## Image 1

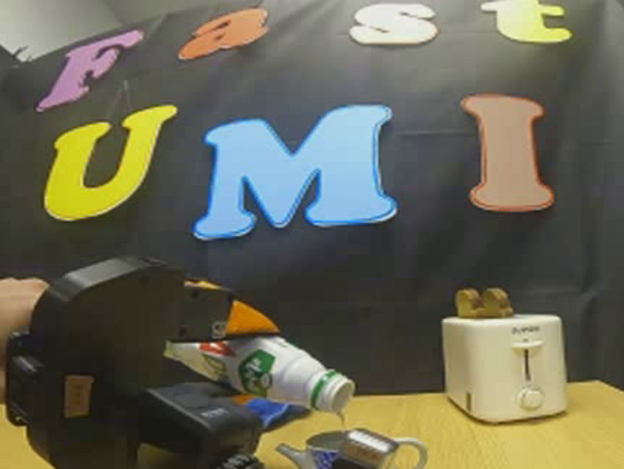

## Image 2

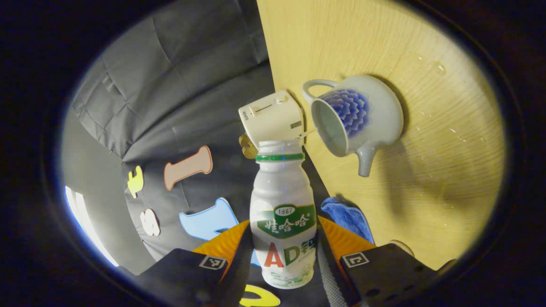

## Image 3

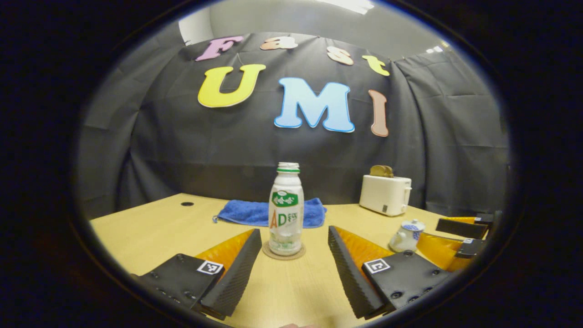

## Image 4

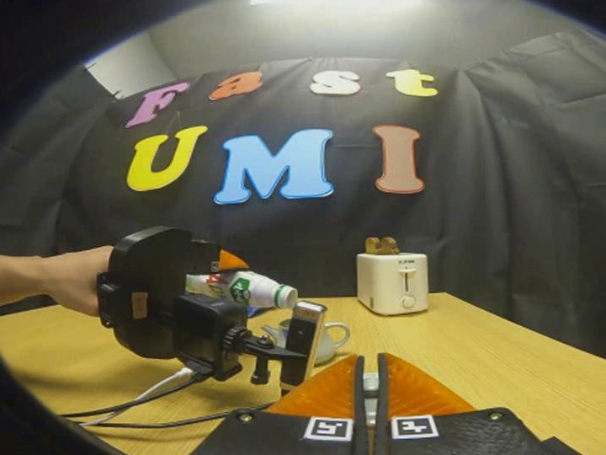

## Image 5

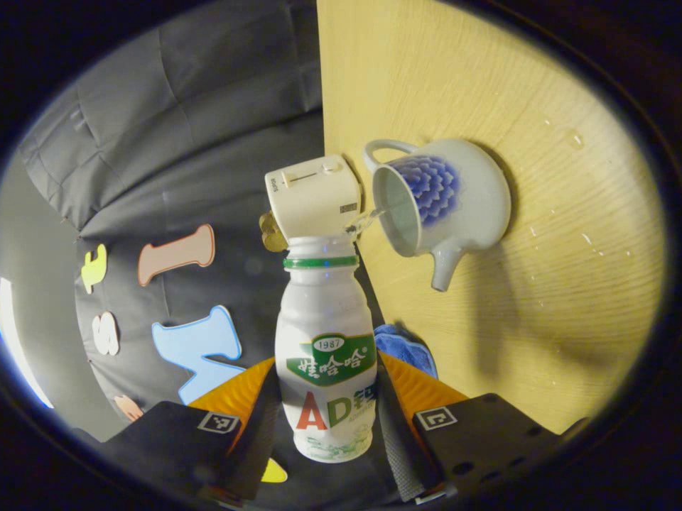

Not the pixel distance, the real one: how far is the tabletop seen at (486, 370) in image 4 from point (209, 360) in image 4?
29.9 cm
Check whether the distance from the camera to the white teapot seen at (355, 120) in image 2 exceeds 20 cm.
no
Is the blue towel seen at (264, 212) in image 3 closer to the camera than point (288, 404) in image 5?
no
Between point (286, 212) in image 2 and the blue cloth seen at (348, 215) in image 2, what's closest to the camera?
point (286, 212) in image 2
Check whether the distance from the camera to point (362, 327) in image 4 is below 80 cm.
yes
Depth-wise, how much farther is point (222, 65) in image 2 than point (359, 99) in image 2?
43.7 cm
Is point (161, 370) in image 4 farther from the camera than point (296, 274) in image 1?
no
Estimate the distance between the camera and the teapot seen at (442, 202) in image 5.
9.7 cm
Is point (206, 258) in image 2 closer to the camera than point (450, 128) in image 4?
yes
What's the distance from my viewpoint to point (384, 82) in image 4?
91.5 cm
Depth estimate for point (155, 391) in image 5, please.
41.8 cm
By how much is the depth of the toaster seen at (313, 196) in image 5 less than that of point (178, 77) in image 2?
16.5 cm
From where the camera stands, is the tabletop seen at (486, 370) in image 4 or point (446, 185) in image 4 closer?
the tabletop seen at (486, 370) in image 4
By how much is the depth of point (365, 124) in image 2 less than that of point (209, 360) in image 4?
9.3 cm
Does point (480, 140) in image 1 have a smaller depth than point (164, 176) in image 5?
no
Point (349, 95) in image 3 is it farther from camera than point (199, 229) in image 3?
yes
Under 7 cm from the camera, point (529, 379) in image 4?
no
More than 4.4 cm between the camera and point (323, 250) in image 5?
yes
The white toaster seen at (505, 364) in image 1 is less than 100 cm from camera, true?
yes
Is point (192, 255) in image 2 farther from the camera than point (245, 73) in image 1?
no
